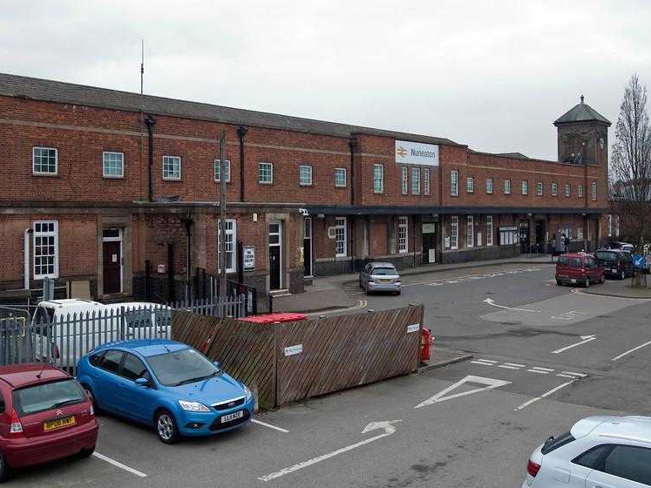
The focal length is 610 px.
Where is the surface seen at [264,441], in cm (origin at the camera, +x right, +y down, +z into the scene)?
(-99, 320, 988)

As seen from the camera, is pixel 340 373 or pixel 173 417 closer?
pixel 173 417

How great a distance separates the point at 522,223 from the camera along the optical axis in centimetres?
5356

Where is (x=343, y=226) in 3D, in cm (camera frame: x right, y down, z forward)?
(114, -111, 3761)

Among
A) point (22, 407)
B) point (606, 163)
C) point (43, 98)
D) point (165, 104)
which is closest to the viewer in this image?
point (22, 407)

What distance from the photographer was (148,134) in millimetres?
27134

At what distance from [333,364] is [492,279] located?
2537 centimetres

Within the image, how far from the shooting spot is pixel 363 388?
13.4 metres

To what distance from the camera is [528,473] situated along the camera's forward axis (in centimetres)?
645

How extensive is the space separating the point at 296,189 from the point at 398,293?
30.1 ft

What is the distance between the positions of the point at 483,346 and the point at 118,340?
1058 centimetres

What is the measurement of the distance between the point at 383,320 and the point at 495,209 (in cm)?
3625

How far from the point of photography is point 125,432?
10284 millimetres

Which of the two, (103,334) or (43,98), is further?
(43,98)

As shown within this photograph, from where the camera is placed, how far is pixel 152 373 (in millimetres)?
10119

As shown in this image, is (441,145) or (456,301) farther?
(441,145)

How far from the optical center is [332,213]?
35.1 meters

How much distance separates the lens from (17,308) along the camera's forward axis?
20.0 metres

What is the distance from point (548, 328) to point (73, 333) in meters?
15.7

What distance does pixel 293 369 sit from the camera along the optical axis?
1195 centimetres

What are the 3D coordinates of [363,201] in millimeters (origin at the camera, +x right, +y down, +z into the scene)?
(2404, -2648, 38028)

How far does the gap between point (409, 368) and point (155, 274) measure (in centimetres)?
1374

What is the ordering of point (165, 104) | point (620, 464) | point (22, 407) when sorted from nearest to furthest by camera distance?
point (620, 464) → point (22, 407) → point (165, 104)
